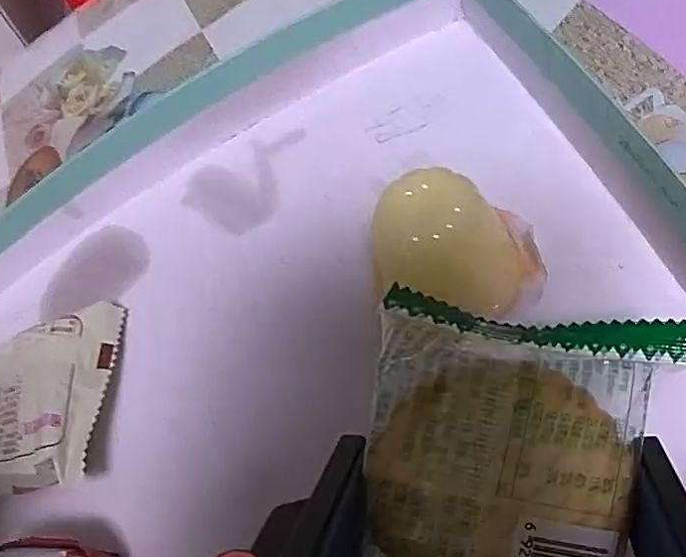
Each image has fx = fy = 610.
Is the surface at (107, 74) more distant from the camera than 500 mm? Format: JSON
{"estimate": false}
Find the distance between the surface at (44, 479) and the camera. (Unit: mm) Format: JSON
{"estimate_mm": 173}
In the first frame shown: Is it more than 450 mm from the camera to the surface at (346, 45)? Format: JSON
{"estimate": false}
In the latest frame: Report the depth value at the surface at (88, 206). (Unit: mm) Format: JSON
{"estimate_mm": 231}
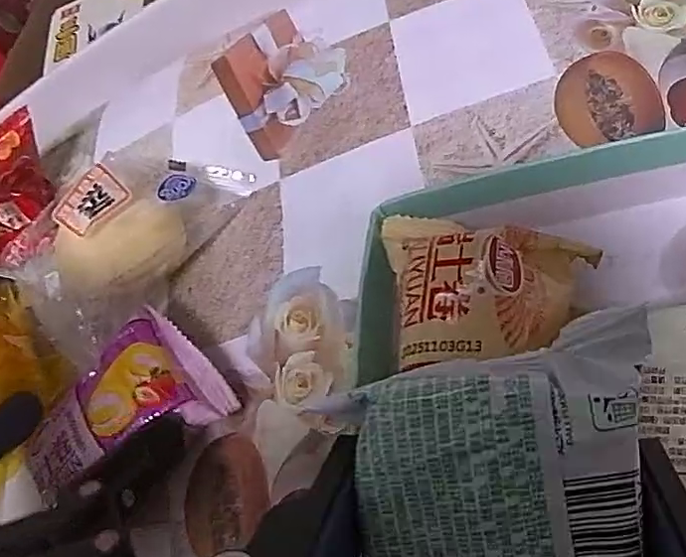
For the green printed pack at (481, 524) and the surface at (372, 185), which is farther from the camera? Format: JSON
{"estimate": "surface at (372, 185)"}
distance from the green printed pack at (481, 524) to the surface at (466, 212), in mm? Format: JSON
{"estimate_mm": 118}
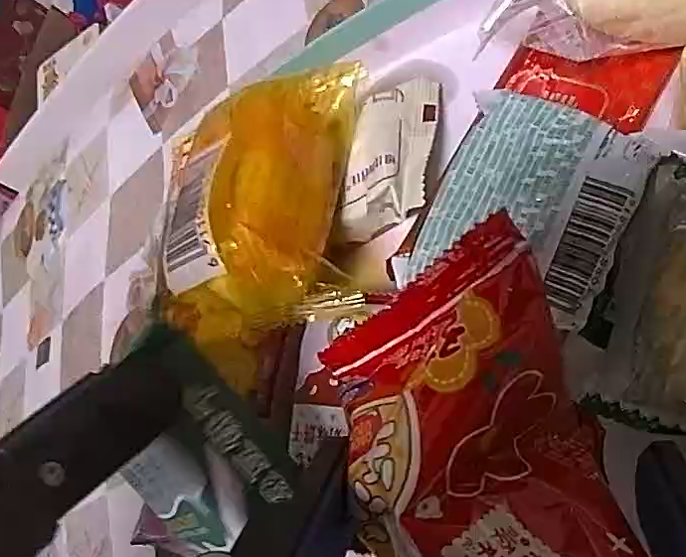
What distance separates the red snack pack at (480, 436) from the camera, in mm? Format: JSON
{"estimate_mm": 94}
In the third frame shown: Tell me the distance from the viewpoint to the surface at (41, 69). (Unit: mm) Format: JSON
{"estimate_mm": 612}
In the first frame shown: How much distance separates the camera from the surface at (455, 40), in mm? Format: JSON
{"estimate_mm": 214}
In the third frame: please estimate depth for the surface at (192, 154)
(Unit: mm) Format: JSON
{"estimate_mm": 214}
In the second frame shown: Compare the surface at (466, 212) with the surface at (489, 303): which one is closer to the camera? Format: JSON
{"estimate": "surface at (489, 303)"}
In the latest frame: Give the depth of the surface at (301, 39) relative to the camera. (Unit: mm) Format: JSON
{"estimate_mm": 319}
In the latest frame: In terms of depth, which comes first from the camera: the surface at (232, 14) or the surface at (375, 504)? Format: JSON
{"estimate": "surface at (375, 504)"}
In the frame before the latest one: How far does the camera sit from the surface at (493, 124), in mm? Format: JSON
{"estimate_mm": 225}
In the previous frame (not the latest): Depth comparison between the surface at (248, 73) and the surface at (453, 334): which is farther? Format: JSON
{"estimate": "surface at (248, 73)"}
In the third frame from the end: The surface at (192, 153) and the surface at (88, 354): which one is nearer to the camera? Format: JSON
{"estimate": "surface at (88, 354)"}
